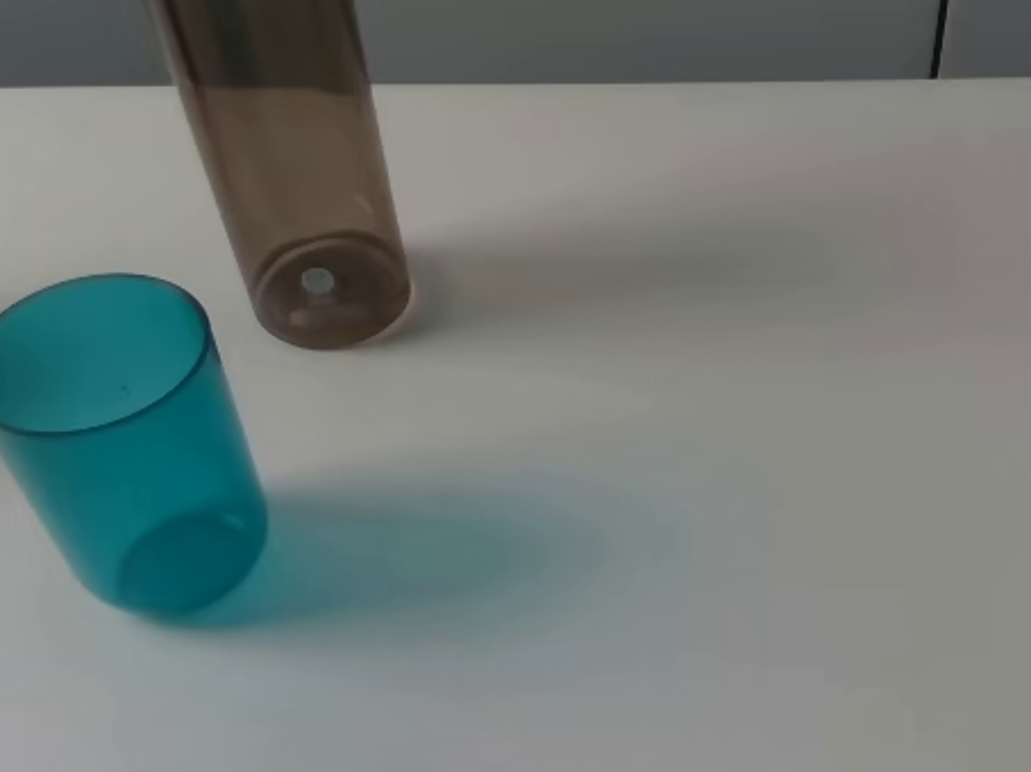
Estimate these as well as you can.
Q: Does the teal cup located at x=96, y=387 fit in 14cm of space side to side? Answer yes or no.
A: Yes
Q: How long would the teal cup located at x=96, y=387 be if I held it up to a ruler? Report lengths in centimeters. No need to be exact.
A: It's 11cm long.
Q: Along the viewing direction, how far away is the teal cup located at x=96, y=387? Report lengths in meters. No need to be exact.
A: It's 0.44m away.
